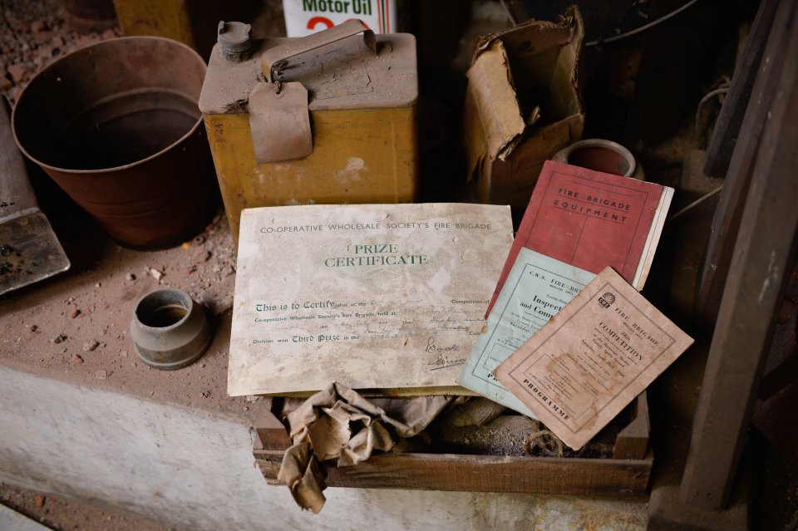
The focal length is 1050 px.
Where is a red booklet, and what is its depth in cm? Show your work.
Pixel: (593, 222)
Edge pixels: (521, 223), (664, 220)
Size in pixels = √((664 − 521)² + (223 − 220)²) = 143 px
Actual size ≈ 15.6 cm
Depth = focal length × actual size ÷ size in pixels = 1050 × 15.6 ÷ 143 = 114.5 cm
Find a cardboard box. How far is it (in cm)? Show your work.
Pixel: (521, 105)
Edge pixels: (490, 202), (569, 7)
Size in pixels = √((569 − 490)² + (202 − 7)²) = 210 px
Actual size ≈ 25.4 cm
Depth = focal length × actual size ÷ size in pixels = 1050 × 25.4 ÷ 210 = 127.0 cm
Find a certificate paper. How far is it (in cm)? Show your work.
Pixel: (362, 296)
Edge pixels: (233, 326), (504, 258)
Size in pixels = √((504 − 233)² + (326 − 258)²) = 279 px
Actual size ≈ 31.2 cm
Depth = focal length × actual size ÷ size in pixels = 1050 × 31.2 ÷ 279 = 117.4 cm
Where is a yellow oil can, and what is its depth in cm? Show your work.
Pixel: (312, 119)
Edge pixels: (208, 129), (416, 107)
Size in pixels = √((416 − 208)² + (129 − 107)²) = 209 px
Actual size ≈ 23.4 cm
Depth = focal length × actual size ÷ size in pixels = 1050 × 23.4 ÷ 209 = 117.6 cm
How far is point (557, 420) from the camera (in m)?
1.073
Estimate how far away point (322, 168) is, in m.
1.203
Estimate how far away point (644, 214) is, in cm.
114.0
